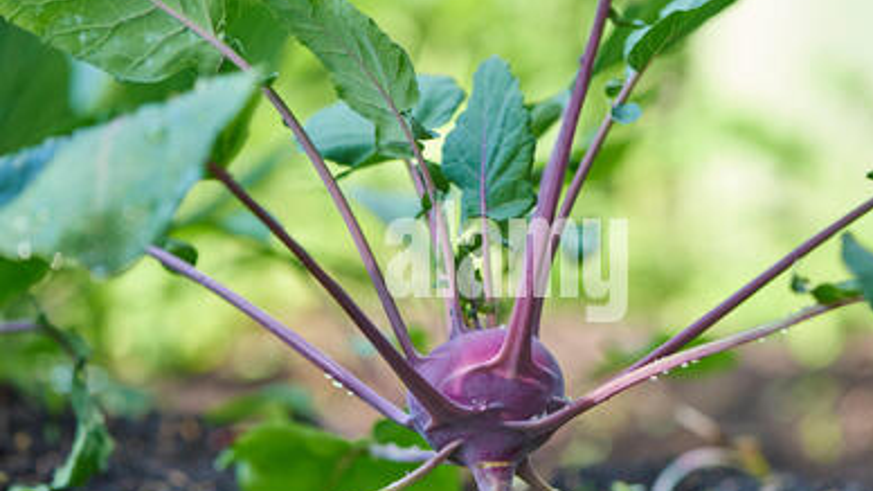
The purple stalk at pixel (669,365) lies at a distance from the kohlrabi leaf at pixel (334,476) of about 9.5 inches.
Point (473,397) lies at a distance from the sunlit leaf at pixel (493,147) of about 3.8 inches.
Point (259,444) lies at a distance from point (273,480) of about 0.7 inches.
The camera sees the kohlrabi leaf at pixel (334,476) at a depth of 28.2 inches.
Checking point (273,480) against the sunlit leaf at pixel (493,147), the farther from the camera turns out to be point (273,480).
